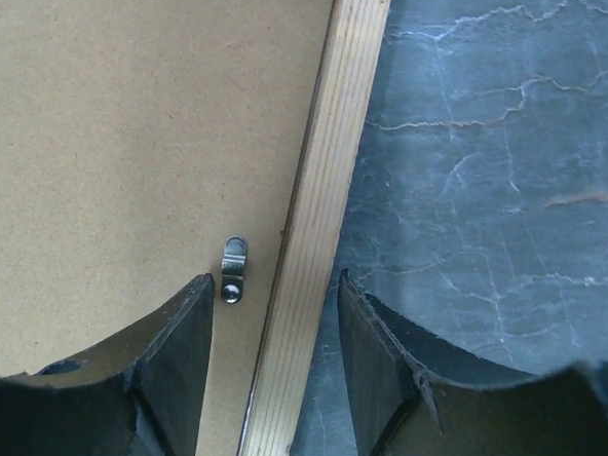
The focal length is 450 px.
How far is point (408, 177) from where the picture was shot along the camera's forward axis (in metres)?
0.158

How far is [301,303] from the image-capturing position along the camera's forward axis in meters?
0.148

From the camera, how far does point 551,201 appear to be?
0.157 metres

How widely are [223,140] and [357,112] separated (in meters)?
0.047

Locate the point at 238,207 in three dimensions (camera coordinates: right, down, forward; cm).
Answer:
(-2.3, -0.7, 15.7)

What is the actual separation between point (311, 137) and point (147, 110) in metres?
0.060

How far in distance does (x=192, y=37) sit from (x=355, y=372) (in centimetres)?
12.3

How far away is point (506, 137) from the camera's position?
0.513 feet

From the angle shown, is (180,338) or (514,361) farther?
(514,361)

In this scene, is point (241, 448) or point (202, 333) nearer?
point (202, 333)

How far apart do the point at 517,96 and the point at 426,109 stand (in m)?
0.031

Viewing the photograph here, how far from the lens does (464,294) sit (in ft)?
0.521

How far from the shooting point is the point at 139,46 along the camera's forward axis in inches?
6.06

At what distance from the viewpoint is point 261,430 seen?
0.501ft

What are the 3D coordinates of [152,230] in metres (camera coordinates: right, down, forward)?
(-0.055, 0.001, 0.157)

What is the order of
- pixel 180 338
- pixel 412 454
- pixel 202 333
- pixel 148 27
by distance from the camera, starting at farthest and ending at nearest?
pixel 148 27
pixel 202 333
pixel 180 338
pixel 412 454

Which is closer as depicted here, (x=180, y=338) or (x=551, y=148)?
(x=180, y=338)

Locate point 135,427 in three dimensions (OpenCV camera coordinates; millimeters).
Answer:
(-26, 30, 66)

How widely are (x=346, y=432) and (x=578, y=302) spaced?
94mm

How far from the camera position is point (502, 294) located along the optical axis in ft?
0.520

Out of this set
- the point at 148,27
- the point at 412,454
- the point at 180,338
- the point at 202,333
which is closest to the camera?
the point at 412,454

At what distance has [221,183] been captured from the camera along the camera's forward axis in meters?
0.157

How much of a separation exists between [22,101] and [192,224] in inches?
2.97
